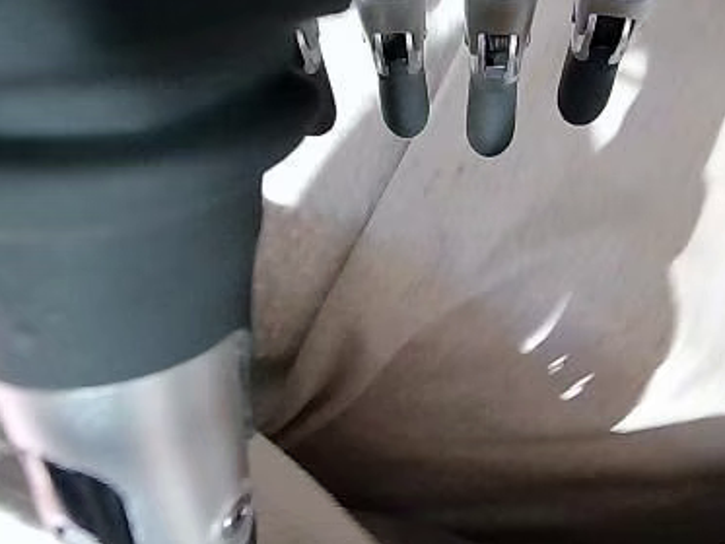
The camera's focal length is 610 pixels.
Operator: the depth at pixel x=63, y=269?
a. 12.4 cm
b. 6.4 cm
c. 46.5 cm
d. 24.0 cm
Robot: b.
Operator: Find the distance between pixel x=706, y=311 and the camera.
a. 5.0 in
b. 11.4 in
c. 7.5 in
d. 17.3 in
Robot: b.
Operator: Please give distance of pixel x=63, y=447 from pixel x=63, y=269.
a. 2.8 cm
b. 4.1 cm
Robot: a.
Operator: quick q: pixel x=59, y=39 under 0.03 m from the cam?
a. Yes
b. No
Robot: b.
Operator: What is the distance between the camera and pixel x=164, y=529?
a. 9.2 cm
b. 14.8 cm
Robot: a.
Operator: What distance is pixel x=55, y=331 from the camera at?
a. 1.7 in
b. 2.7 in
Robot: b.
